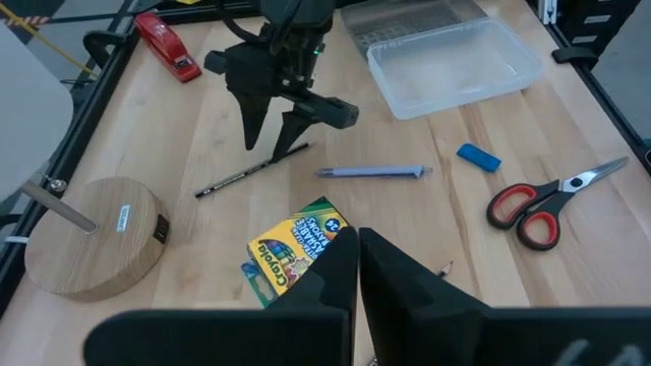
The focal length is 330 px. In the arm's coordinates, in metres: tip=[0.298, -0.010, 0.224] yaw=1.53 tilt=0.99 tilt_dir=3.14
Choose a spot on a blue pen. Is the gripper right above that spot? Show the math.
Blue pen: pixel (410, 171)
Where the gripper would land: (358, 359)
Offset right in the image: about 0.074 m
Offset up in the image: about 0.198 m
Image right, in the arm's axes = (cos(yaw), sin(yaw)) = (cos(1.53), sin(1.53)) = (0.041, 0.999)
Image up, in the arm's axes = (-sin(yaw), cos(yaw)) = (-0.999, 0.041)
Move = offset right * image right + offset up * image up = 0.074 * (0.041, 0.999) + 0.198 * (-0.999, 0.041) = (-0.195, 0.082) m
Target = tip + move = (0.298, -0.010) + (-0.195, 0.082) = (0.103, 0.072) m
Length of the move = sqrt((-0.195)^2 + 0.082^2) = 0.212 m
Lined up (within 0.02 m)? 0.212 >= 0.02, so no
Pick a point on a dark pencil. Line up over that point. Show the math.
Dark pencil: pixel (247, 172)
Where the gripper would land: (358, 359)
Offset right in the image: about -0.128 m
Offset up in the image: about 0.214 m
Image right, in the arm's axes = (cos(yaw), sin(yaw)) = (cos(1.53), sin(1.53)) = (0.041, 0.999)
Image up, in the arm's axes = (-sin(yaw), cos(yaw)) = (-0.999, 0.041)
Move = offset right * image right + offset up * image up = -0.128 * (0.041, 0.999) + 0.214 * (-0.999, 0.041) = (-0.219, -0.119) m
Target = tip + move = (0.298, -0.010) + (-0.219, -0.119) = (0.079, -0.129) m
Length of the move = sqrt((-0.219)^2 + (-0.119)^2) = 0.249 m
Already lined up (within 0.02 m)? 0.249 >= 0.02, so no
